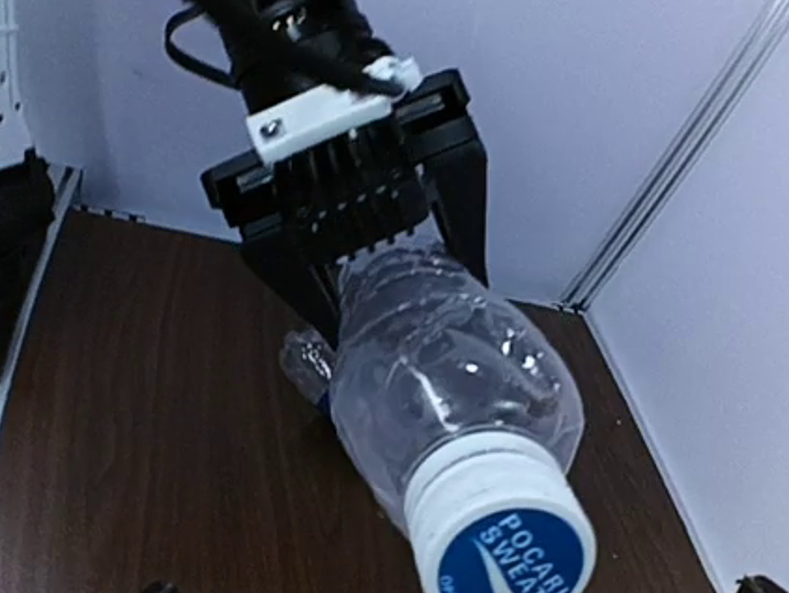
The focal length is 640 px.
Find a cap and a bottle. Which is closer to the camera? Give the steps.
Cap: pixel (502, 535), depth ≈ 9.3 cm
Bottle: pixel (455, 397), depth ≈ 12.6 cm
Depths: 9.3 < 12.6
Closer: cap
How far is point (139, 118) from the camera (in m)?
0.617
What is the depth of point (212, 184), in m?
0.211
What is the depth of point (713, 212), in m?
0.775
